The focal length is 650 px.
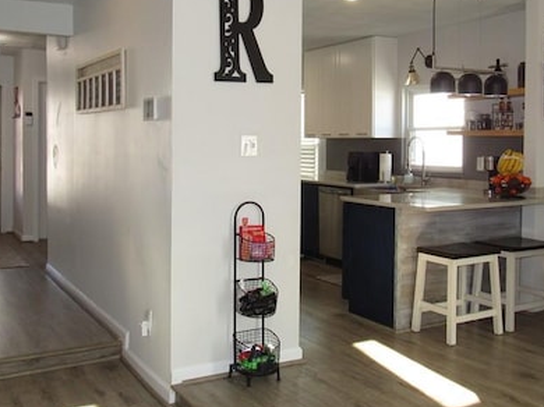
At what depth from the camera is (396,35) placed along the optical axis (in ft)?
21.4

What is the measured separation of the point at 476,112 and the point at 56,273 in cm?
407

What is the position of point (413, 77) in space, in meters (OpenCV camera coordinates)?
(1.03, -0.92, 4.65)

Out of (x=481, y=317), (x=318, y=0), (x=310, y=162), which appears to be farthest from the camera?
(x=310, y=162)

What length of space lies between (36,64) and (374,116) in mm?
4340

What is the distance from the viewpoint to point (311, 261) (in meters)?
7.06

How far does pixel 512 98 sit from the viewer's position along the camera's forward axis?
5.40m

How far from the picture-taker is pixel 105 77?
4.36 m

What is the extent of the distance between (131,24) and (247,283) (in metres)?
1.70

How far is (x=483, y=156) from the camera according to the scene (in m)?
5.72

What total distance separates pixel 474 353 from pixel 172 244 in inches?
75.7

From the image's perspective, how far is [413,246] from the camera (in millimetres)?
4422

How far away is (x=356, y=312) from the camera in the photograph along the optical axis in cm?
472

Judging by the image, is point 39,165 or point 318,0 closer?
point 318,0

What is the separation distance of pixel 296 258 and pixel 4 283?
11.1ft

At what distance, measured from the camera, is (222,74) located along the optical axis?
333cm

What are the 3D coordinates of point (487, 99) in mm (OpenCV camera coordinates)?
(1891, -910, 5571)

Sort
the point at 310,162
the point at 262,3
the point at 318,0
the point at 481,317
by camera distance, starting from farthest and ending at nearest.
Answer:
the point at 310,162 → the point at 318,0 → the point at 481,317 → the point at 262,3

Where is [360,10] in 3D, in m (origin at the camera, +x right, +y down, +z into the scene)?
(0.73, -1.60, 5.27)

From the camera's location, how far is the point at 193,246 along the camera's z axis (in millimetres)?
3382

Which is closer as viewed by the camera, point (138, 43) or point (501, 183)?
point (138, 43)

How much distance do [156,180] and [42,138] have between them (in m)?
5.39
